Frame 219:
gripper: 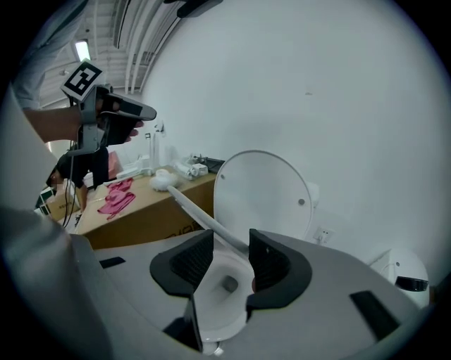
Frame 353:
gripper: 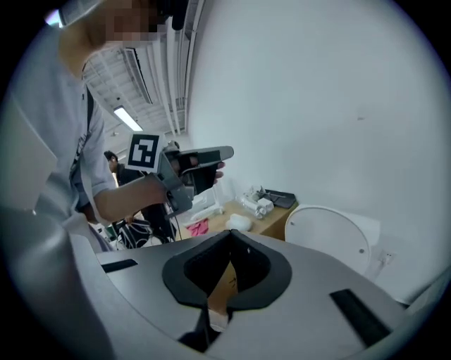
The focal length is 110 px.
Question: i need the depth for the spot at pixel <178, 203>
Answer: The spot at pixel <178, 203> appears at a camera distance of 18.5 cm.

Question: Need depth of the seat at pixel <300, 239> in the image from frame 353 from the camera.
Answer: The z-distance from the camera to the seat at pixel <300, 239> in the image from frame 353 is 36.6 cm.

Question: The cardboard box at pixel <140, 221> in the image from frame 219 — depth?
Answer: The cardboard box at pixel <140, 221> in the image from frame 219 has a depth from the camera of 32.1 cm.

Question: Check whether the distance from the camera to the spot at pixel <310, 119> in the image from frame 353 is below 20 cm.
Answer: No

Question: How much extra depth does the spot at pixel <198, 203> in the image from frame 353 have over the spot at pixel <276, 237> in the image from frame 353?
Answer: Compared with the spot at pixel <276, 237> in the image from frame 353, the spot at pixel <198, 203> in the image from frame 353 is farther from the lens by 163.3 cm.

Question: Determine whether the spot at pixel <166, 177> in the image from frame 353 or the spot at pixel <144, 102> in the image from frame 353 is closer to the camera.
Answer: When the spot at pixel <166, 177> in the image from frame 353 and the spot at pixel <144, 102> in the image from frame 353 are compared by distance to the camera, the closer is the spot at pixel <166, 177> in the image from frame 353.

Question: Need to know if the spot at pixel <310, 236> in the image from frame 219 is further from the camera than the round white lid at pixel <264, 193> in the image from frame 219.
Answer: Yes

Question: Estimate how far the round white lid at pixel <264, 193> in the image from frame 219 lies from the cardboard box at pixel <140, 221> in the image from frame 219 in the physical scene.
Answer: Measured point to point, the cardboard box at pixel <140, 221> in the image from frame 219 and the round white lid at pixel <264, 193> in the image from frame 219 are 45.0 cm apart.

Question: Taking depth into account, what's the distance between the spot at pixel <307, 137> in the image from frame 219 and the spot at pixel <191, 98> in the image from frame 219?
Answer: A straight line from the spot at pixel <307, 137> in the image from frame 219 to the spot at pixel <191, 98> in the image from frame 219 would be 89.1 cm long.

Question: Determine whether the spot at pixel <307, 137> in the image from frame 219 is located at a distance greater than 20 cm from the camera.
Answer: Yes

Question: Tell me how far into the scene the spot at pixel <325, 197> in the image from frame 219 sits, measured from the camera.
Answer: The spot at pixel <325, 197> in the image from frame 219 lies at roughly 33.9 cm from the camera.

